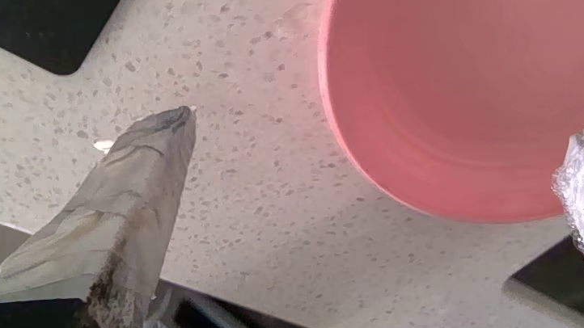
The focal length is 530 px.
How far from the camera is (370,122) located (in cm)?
22.6

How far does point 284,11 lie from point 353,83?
41mm

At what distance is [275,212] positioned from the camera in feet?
0.935

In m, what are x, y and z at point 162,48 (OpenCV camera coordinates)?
(-0.053, -0.048, 0.222)

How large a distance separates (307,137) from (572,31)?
0.131 meters

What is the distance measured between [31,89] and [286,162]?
117mm

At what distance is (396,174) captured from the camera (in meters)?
0.238

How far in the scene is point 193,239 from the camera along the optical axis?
29.1 cm

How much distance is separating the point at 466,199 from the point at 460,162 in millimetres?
18

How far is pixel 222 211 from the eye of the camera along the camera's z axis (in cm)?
28.1

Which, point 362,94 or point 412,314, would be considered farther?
point 412,314

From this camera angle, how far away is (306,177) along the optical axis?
273 mm

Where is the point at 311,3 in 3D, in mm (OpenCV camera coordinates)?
(8, -66, 216)

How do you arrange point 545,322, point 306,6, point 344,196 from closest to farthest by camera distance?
point 306,6
point 344,196
point 545,322

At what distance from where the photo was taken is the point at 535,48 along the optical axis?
0.229m

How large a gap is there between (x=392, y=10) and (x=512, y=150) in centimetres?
10.3

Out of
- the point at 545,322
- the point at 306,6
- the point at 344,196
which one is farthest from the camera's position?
the point at 545,322

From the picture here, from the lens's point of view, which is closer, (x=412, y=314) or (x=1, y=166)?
(x=1, y=166)

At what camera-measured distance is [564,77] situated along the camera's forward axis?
23.9 centimetres

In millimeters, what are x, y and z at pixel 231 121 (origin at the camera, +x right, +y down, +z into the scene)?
(-28, -20, 248)

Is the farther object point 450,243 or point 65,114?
point 450,243

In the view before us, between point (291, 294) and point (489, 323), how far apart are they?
159mm

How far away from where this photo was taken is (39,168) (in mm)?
253
